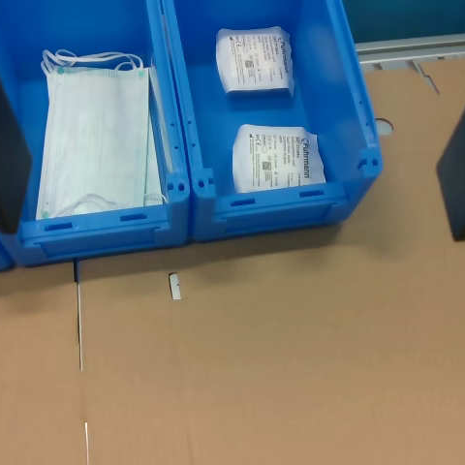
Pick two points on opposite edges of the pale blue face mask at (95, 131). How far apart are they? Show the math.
True span ≈ 10.0 cm
Edges: (45, 135), (152, 128)
Span in pixels = √((152 - 45)² + (135 - 128)²) = 107 px
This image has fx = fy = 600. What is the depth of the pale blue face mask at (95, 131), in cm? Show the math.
Depth = focal length · true span / span in pixels = 600 · 10.0 / 107 = 56.1 cm
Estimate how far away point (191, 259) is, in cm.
53.4
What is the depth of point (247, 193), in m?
0.501
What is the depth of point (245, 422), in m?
0.454
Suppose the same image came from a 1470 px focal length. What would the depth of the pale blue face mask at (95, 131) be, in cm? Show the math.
Depth = focal length · true span / span in pixels = 1470 · 10.0 / 107 = 137.4 cm
